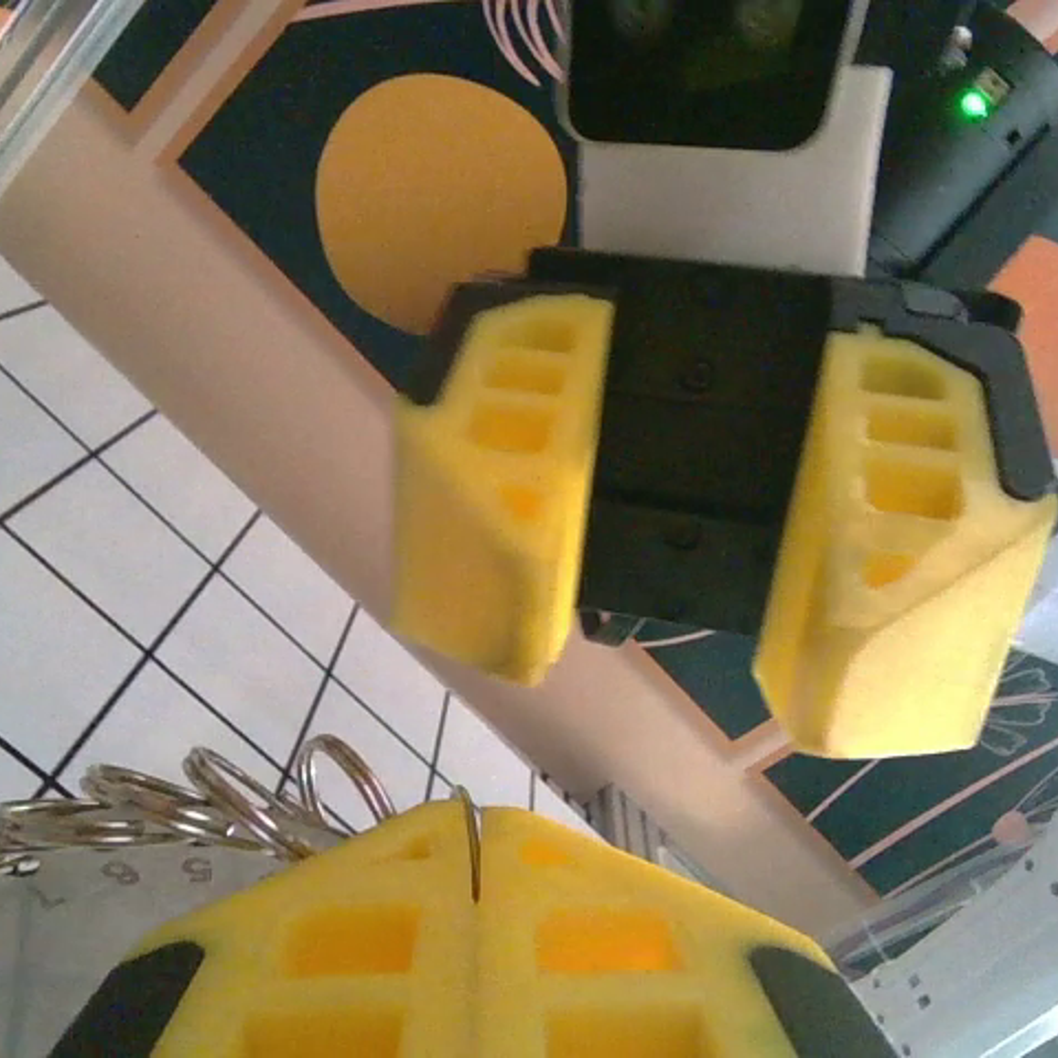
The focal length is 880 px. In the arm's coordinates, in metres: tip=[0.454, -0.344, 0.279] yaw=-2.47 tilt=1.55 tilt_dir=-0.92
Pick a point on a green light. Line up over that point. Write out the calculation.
Green light: pixel (973, 104)
Where the gripper would land: below the image
Gap right in the image ~ 0.029 m
Gap up in the image ~ 0.146 m
Image right, in the arm's axes = (cos(yaw), sin(yaw)) = (cos(-2.47), sin(-2.47)) = (-0.783, -0.622)
Image up, in the arm's axes = (-sin(yaw), cos(yaw)) = (0.622, -0.783)
Move = gap right * image right + gap up * image up = 0.029 * (-0.783, -0.622) + 0.146 * (0.622, -0.783) = (0.068, -0.132) m
Target = tip + move = (0.454, -0.344) + (0.068, -0.132) = (0.522, -0.476) m
Length of the move = sqrt(0.068**2 + (-0.132)**2) = 0.148 m
Lined up to begin with (within 0.02 m)? 0.148 >= 0.02, so no
